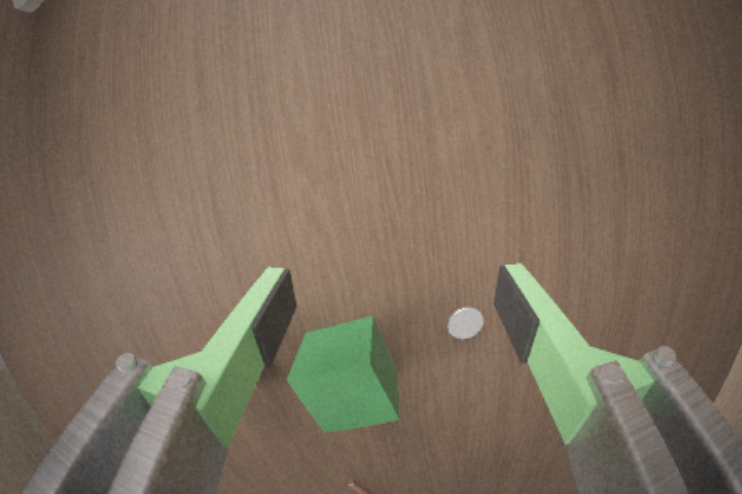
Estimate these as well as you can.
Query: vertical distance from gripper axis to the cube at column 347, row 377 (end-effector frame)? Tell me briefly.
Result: Estimate: 4.5 cm down.
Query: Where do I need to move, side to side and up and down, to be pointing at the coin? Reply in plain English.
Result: 3.4 cm to the right and 4.6 cm down to line up with the coin.
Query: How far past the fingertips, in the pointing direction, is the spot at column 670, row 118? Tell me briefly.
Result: Around 5.9 cm forward.
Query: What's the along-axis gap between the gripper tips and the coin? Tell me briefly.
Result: Something like 4.0 cm.
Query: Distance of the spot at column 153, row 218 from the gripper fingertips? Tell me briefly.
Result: Looks like 13.4 cm.
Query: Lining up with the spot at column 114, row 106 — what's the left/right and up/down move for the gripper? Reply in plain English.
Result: 15.5 cm to the left and 6.7 cm up to line up with the spot at column 114, row 106.
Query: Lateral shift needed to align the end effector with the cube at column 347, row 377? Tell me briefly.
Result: 1.8 cm to the left or so.
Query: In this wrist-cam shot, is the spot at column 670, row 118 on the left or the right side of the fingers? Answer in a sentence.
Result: That's right.
